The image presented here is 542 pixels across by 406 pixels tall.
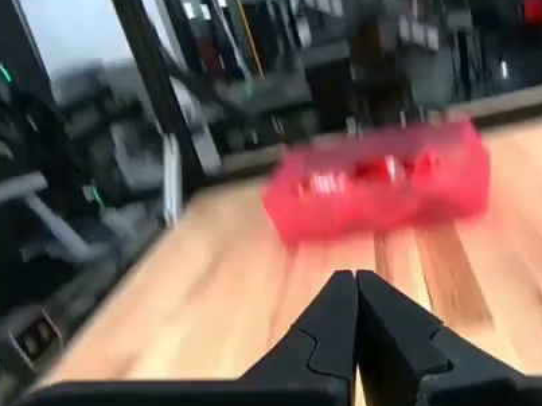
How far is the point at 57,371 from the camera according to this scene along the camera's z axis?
1.398 ft

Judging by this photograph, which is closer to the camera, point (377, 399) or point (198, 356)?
point (377, 399)

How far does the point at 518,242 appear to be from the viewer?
38.8cm

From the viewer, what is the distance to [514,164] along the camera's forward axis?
541 mm

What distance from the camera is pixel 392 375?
70 mm

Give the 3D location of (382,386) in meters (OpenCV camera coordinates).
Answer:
(0.020, 0.033, 0.076)

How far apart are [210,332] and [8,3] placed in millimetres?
2580

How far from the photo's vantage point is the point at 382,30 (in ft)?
1.663

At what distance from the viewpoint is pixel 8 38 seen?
2.341m

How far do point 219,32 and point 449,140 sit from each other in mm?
3379

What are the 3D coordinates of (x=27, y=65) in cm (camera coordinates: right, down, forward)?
(-125.2, -71.3, 241.2)

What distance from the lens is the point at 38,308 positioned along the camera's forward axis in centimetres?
44.4

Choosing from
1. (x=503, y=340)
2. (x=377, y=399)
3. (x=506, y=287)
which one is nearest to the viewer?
(x=377, y=399)

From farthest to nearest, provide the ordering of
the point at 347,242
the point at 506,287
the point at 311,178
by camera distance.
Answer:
1. the point at 311,178
2. the point at 347,242
3. the point at 506,287

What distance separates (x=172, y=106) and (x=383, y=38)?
0.393m

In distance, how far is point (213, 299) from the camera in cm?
46.2

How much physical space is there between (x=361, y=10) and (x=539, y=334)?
0.395 meters

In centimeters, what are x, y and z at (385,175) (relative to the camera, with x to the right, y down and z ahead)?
(14.1, -3.4, 52.5)

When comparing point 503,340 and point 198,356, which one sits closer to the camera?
point 503,340

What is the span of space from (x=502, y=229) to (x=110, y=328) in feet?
1.362

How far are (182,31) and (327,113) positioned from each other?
2.972 m

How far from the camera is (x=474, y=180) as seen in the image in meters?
0.427

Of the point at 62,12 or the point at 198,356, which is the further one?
the point at 62,12
